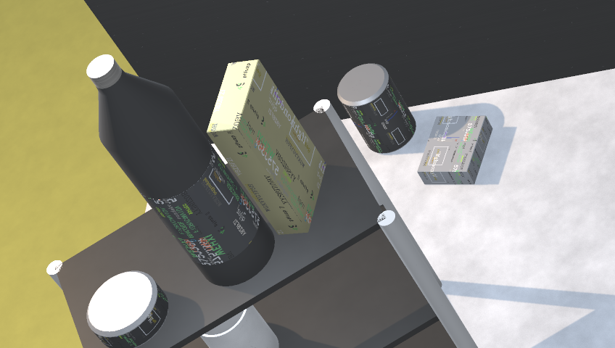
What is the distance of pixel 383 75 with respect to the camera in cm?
244.5

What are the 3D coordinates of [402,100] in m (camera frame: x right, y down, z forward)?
(0.127, -0.099, 2.480)

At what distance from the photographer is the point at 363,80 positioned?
8.054 ft

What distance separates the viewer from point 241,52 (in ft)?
8.659

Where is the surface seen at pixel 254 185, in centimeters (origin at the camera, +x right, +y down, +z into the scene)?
(-5.5, 1.2, 191.8)

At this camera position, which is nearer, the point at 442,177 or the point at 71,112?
the point at 442,177

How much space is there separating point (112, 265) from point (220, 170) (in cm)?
24.4

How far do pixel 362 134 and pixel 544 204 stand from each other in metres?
0.289

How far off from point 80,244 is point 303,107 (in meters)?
1.442

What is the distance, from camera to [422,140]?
2498mm

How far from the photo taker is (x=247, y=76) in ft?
6.197

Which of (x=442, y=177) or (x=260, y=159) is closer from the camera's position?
(x=260, y=159)

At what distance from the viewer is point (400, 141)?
8.174ft

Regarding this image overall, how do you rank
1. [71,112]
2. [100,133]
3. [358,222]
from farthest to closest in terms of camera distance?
[71,112]
[358,222]
[100,133]

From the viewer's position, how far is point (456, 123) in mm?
2450

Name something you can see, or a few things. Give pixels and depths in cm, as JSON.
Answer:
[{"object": "can", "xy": [128, 310], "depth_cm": 195.6}, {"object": "bottle", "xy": [180, 175], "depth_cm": 184.0}]

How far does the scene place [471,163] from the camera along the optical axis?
7.870ft

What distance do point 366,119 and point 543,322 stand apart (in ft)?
1.306
